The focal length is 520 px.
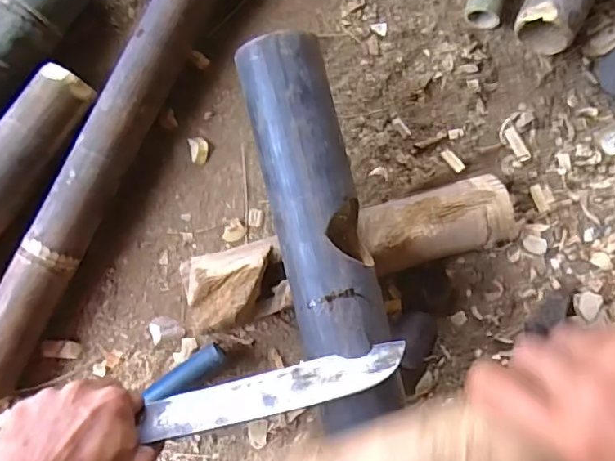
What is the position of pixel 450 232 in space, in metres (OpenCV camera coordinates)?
(0.137, 0.002, 0.486)

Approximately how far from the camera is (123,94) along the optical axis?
48.4 centimetres

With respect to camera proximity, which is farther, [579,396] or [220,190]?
[220,190]

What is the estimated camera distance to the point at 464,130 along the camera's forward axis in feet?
1.771

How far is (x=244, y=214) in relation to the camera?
525mm

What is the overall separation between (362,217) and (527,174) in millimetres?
188

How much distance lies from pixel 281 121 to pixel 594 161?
1.121 ft

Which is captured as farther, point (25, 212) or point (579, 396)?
point (25, 212)

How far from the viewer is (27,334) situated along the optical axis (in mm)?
469

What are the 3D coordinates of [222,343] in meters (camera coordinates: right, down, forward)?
(-0.082, 0.110, 0.502)

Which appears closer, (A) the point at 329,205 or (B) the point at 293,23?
(A) the point at 329,205

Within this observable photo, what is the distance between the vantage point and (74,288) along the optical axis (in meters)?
0.503

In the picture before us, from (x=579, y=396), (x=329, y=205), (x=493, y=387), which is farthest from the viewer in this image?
(x=329, y=205)

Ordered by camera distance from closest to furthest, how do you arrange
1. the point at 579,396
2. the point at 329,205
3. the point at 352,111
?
the point at 579,396
the point at 329,205
the point at 352,111

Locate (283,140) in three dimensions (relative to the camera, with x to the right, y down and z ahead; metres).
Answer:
(-0.019, -0.072, 0.428)

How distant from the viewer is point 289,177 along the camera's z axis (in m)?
0.427

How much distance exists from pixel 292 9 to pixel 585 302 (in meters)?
0.431

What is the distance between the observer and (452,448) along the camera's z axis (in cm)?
26.1

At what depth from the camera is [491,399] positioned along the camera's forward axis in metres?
0.268

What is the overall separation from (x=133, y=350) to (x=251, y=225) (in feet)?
0.538

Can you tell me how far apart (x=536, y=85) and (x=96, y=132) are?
17.55 inches

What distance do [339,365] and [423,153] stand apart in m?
0.250

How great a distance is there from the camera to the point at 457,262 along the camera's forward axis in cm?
51.8
